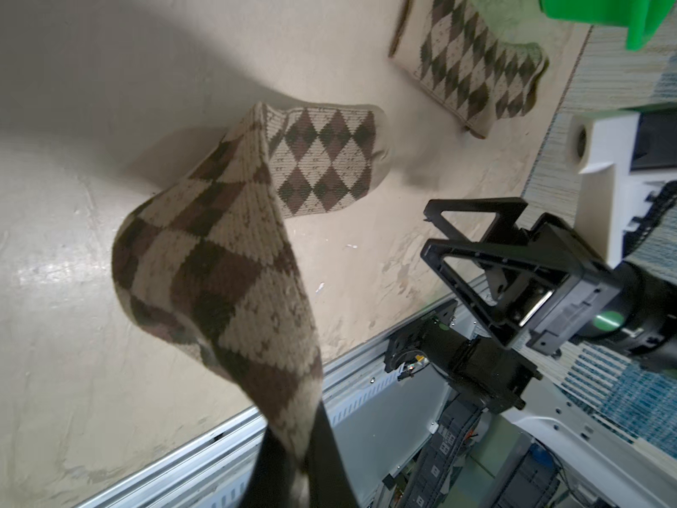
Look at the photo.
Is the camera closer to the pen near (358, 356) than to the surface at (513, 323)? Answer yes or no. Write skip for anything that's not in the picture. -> skip
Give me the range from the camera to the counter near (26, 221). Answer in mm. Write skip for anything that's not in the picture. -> 111 mm.
